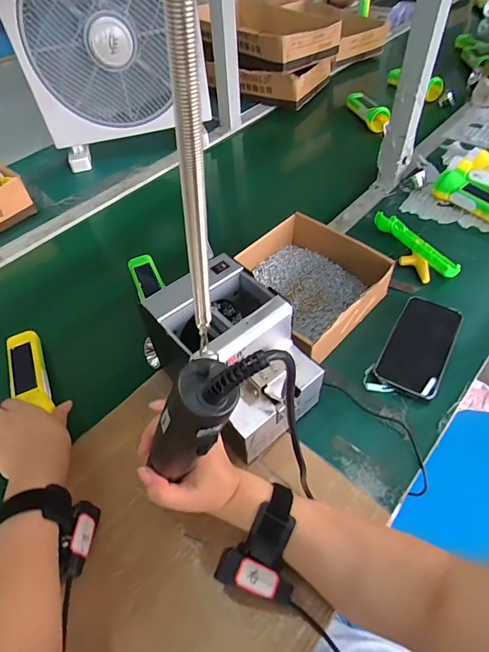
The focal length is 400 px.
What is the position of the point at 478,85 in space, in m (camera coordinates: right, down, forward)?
(0.576, -0.593, 0.975)

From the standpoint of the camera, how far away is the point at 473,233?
688 millimetres

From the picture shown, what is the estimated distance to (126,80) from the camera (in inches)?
32.63

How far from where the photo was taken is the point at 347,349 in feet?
1.83

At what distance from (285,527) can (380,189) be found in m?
0.67

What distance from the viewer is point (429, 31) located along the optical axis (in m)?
0.60

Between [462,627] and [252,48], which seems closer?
[462,627]

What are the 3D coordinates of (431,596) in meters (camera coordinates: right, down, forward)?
(0.156, 0.226, 0.330)

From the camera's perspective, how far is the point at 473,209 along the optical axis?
0.70 m

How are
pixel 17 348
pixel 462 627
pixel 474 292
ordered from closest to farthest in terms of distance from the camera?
pixel 462 627 < pixel 17 348 < pixel 474 292

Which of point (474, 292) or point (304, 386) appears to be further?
point (474, 292)

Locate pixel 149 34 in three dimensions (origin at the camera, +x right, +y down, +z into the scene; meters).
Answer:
(-0.189, -0.581, 0.787)

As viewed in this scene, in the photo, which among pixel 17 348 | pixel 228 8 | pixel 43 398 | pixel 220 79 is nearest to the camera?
pixel 43 398

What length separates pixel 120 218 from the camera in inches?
37.06

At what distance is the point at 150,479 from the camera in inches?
12.94

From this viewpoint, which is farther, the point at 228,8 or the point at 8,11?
the point at 228,8

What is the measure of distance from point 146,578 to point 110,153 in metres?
0.88

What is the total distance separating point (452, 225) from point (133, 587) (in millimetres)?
720

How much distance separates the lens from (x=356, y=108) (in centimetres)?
99.3

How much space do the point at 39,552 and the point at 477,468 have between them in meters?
1.32

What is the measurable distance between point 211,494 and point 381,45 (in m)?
1.40

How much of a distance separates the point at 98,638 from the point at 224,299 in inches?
14.27

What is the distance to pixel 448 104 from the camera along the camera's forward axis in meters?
0.97
